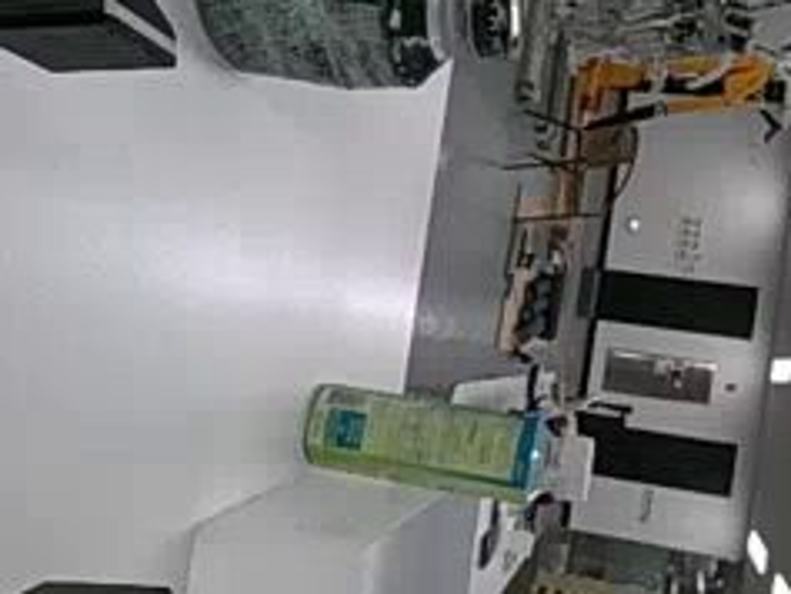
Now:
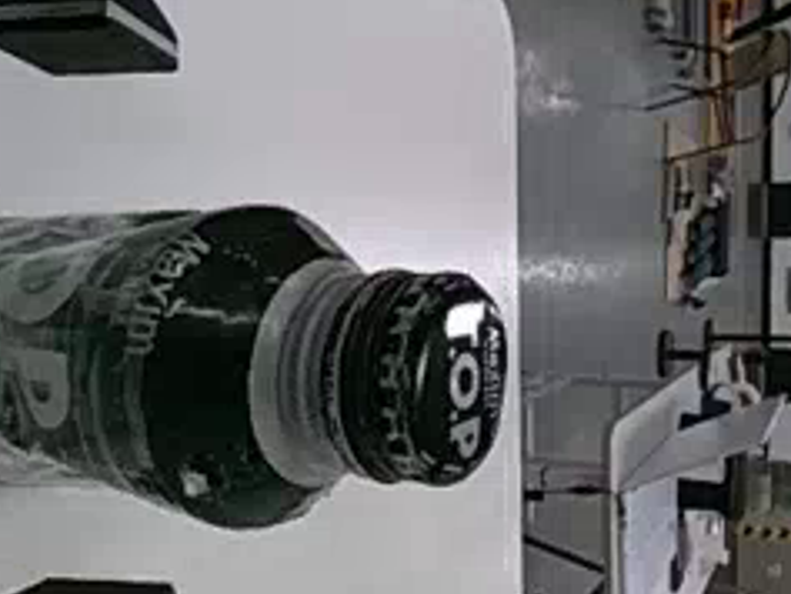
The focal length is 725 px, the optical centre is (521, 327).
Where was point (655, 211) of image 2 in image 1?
[499, 265]
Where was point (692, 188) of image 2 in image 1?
[535, 251]
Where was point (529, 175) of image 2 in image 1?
hidden
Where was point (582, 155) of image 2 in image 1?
[442, 195]
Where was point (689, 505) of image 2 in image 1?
hidden
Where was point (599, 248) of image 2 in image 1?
[444, 285]
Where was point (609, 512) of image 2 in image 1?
hidden
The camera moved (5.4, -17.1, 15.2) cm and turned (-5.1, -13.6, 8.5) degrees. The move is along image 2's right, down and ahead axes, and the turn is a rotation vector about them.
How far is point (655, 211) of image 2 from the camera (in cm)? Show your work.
Match in image 1: (499, 265)
Lens distortion: small
Without the rotation = (499, 265) rotated by (5.1, 13.6, -8.5) degrees = (659, 188)
Shift in y = 188 − 211 = -23 px
Pixels from centre = 188 − 327 = -139 px
Depth = (focal length × move down − pixels from centre × move ahead) ÷ shift = (725 × (-17.1) − (-139) × 15.2) ÷ (-23) = (-12397.5 − (-2112.8)) ÷ (-23) = -10284.7 ÷ (-23) = 447.2 cm
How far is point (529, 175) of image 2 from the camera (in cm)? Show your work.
Match in image 1: hidden, so can't triangulate
Depth by eye ≈ 290.2 cm
